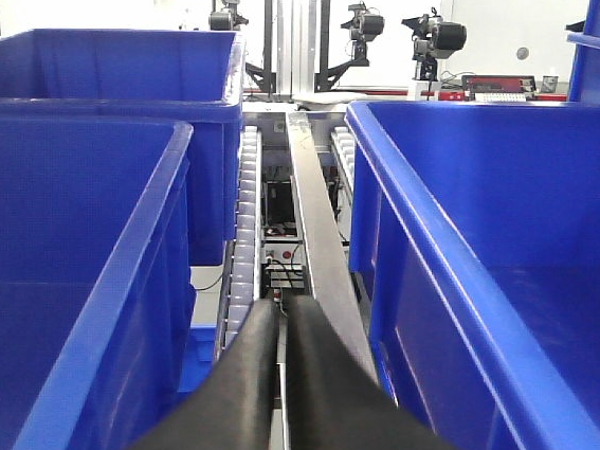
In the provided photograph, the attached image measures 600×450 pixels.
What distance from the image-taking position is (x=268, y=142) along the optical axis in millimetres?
961

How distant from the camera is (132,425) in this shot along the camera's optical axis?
0.27 metres

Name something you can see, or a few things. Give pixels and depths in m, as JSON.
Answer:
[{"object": "steel rail", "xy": [319, 236], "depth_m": 0.549}]

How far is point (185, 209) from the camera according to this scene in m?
0.41

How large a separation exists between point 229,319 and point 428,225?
254 mm

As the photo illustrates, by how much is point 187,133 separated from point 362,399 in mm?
336

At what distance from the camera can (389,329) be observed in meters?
0.39

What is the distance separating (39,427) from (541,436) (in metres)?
0.14

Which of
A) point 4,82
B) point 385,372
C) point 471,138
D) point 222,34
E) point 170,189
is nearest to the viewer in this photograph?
point 170,189

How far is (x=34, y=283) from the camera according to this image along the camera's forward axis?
1.532 ft

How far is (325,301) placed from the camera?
17.82 inches

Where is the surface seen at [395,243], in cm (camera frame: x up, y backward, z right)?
(-1.2, -35.8, 6.5)

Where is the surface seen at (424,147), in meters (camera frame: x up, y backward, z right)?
(0.070, -0.471, 0.112)

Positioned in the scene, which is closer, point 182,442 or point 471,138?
point 182,442

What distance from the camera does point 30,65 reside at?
2.493 ft

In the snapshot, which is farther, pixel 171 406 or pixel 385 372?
pixel 385 372

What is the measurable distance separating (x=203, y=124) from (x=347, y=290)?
0.19 m

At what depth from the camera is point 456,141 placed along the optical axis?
1.545 feet
